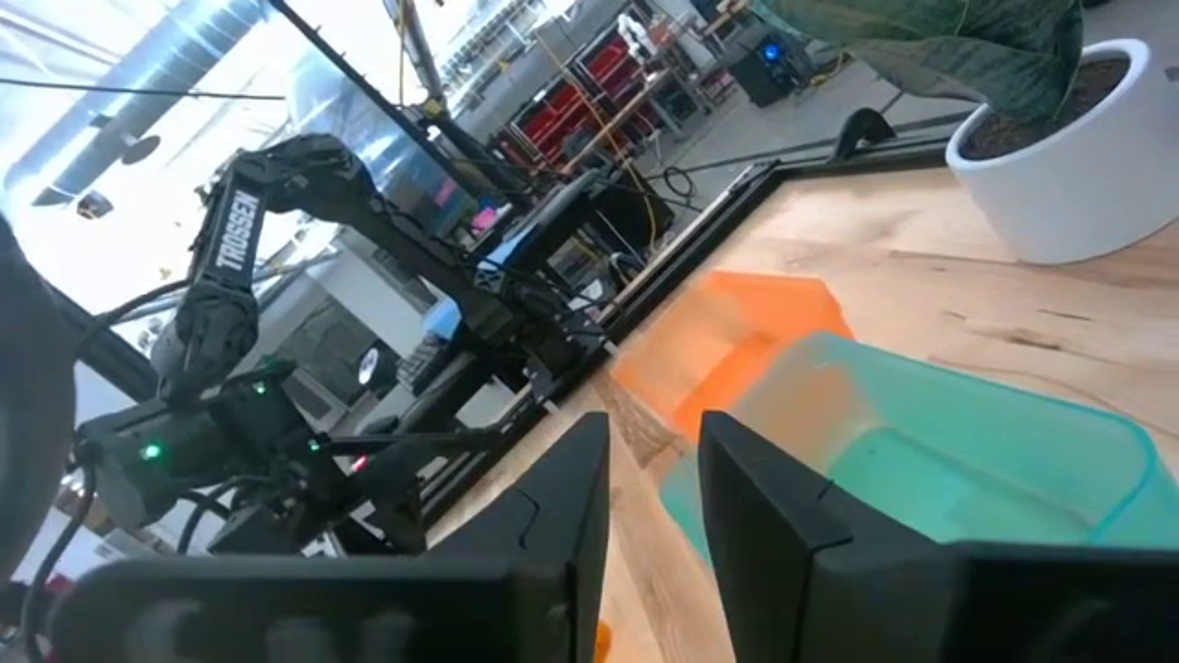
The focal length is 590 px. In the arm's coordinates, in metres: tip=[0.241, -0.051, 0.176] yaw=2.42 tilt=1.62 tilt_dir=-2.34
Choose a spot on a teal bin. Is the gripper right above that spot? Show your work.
Teal bin: at (988, 461)
Going straight down, the gripper lands: below the picture
Offset right in the picture ≈ 0.067 m
Offset up in the picture ≈ 0.139 m
Picture right, in the arm's axes = (cos(yaw), sin(yaw)) = (cos(2.42), sin(2.42)) = (-0.751, 0.661)
Picture up, in the arm's axes = (-sin(yaw), cos(yaw)) = (-0.661, -0.751)
Move = offset right × picture right + offset up × picture up = 0.067 × (-0.751, 0.661) + 0.139 × (-0.661, -0.751) = (-0.142, -0.060) m
Goal = tip + move = (0.241, -0.051) + (-0.142, -0.060) = (0.099, -0.111) m
Length of the move = √((-0.142)² + (-0.060)²) = 0.154 m
Lined up (within 0.02 m)? 0.154 ≥ 0.02, so no
